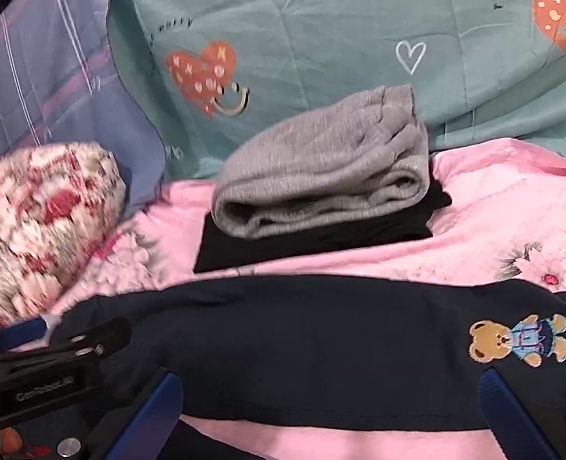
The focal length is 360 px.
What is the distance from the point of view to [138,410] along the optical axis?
82mm

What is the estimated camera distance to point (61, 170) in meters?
0.56

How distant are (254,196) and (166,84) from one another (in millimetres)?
409

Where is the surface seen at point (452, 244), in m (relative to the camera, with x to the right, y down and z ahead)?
(0.171, 0.012, 0.335)

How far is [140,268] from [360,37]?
1.464ft

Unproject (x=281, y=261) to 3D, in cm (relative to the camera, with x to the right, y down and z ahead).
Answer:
(-0.2, 3.3, 37.7)

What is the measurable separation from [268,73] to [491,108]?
336 mm

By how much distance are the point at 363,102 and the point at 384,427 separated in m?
0.35

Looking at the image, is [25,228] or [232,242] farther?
[25,228]

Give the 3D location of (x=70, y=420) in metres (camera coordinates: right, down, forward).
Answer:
(-0.198, 0.159, 0.245)

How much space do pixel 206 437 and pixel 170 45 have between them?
0.59 meters

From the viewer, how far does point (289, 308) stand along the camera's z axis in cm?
31.9

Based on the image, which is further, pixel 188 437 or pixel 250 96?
pixel 250 96

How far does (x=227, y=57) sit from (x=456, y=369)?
1.756ft

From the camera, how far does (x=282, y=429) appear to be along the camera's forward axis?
0.23 meters

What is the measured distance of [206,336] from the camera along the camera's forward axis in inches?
12.48

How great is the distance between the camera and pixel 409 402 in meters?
0.21

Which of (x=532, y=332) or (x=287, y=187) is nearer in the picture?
(x=532, y=332)

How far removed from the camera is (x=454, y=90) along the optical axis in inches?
17.02

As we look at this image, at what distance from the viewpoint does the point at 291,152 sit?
1.356 feet

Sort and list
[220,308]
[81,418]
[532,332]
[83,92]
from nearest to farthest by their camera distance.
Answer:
[532,332] < [81,418] < [220,308] < [83,92]

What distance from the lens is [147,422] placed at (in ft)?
0.28

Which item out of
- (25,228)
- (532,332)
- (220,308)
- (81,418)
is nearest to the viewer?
(532,332)
